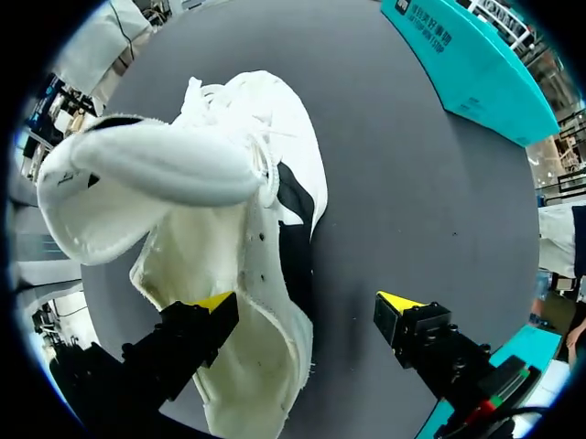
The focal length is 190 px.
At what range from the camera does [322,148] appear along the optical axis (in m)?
0.177

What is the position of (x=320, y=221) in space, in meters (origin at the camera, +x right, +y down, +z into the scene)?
(0.011, -0.003, 0.173)

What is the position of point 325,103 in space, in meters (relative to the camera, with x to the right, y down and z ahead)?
(0.020, -0.133, 0.181)

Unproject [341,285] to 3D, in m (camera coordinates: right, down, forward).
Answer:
(0.031, 0.056, 0.170)

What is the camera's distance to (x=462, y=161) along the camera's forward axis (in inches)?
7.13

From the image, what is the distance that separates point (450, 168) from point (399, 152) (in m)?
0.075

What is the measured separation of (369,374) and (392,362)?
0.030 metres

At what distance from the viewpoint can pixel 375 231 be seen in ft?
0.569

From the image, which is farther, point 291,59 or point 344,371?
point 291,59

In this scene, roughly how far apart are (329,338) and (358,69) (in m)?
0.322

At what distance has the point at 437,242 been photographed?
174mm

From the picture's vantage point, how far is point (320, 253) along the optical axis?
171 millimetres

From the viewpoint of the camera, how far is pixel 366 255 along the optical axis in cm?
17.2

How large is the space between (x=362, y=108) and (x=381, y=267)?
0.566 ft

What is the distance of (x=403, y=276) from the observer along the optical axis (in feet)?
0.562

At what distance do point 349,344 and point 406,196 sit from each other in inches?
6.40

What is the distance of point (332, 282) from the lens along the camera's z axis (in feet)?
0.557

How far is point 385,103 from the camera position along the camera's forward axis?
18.3 centimetres

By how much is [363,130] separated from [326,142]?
44 millimetres
